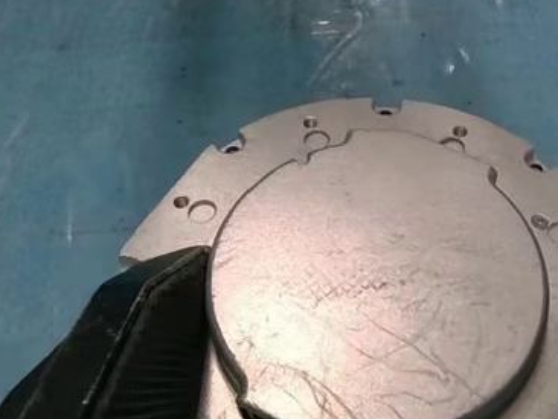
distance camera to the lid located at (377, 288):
9.0 centimeters.
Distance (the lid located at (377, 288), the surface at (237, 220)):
2.6 centimeters.
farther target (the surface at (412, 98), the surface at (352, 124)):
The surface at (412, 98).
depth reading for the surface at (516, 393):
8.2 centimeters.
